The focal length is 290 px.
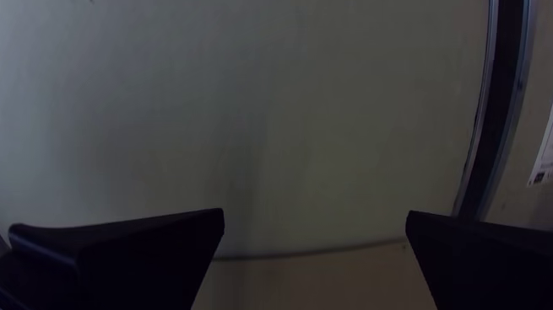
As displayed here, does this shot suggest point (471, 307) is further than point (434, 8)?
No

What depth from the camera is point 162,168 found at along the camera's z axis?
0.509 m

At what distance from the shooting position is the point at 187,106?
1.474 ft

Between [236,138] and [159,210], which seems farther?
[159,210]

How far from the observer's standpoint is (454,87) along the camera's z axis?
41.6 centimetres

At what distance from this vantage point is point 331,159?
49.2 centimetres

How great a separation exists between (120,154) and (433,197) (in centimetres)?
63.1

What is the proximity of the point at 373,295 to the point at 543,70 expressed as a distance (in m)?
0.556

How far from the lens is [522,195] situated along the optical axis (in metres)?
0.531

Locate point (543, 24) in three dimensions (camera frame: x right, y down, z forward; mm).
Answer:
(473, -239, 314)

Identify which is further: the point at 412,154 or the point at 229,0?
the point at 412,154

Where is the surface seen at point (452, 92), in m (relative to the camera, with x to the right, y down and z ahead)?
(0.295, -0.107, 0.420)

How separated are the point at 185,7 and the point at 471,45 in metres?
0.458

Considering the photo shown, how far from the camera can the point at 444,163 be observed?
49.3 cm

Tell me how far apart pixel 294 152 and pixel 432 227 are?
408 millimetres

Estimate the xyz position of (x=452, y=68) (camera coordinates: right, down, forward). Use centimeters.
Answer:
(28.5, -14.3, 39.9)

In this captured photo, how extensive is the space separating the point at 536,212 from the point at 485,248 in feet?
2.851

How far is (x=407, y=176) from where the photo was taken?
1.670ft

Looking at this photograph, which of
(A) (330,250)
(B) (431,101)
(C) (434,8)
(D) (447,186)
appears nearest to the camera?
(C) (434,8)

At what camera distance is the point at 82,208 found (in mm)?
577

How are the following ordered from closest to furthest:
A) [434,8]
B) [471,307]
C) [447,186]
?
[471,307]
[434,8]
[447,186]

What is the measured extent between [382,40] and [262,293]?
496 mm

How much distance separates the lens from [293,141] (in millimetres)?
476
